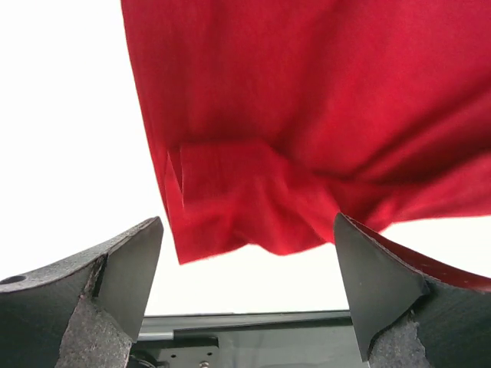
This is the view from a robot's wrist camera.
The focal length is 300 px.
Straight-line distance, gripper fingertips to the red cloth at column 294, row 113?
I estimate 10.9 cm.
